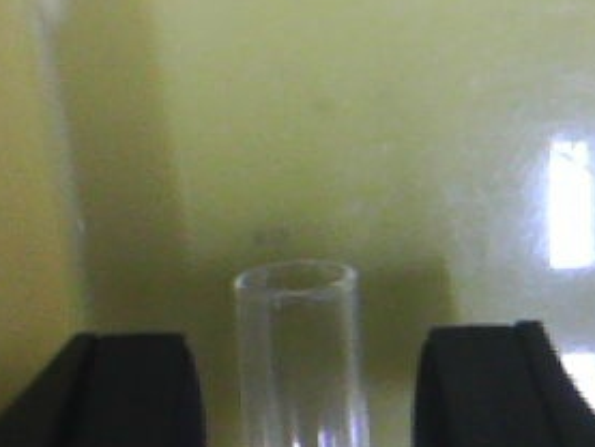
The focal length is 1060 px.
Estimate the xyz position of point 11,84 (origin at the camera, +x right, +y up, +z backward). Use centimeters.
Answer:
(-3.3, 1.6, -12.4)

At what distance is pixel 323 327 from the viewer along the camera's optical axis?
0.131 meters

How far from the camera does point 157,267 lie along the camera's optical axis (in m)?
0.137

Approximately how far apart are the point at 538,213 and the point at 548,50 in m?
0.021

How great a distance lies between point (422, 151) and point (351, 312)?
23 millimetres

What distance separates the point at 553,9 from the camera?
13.3cm

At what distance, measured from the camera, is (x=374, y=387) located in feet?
0.445

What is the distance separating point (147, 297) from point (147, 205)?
0.012 meters

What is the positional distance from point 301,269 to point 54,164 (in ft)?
0.111

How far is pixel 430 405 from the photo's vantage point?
10.3 cm

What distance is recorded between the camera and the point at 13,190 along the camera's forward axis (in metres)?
0.125

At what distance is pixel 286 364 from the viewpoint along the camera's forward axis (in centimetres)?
13.0

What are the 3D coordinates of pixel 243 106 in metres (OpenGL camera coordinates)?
(-0.007, 0.015, -0.133)

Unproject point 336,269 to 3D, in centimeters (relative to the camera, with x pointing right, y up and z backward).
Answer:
(0.5, -0.6, -13.7)

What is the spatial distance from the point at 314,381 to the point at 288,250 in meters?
0.018

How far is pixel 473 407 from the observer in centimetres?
9.5

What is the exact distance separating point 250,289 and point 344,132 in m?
0.023

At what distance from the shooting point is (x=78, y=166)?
5.27 inches
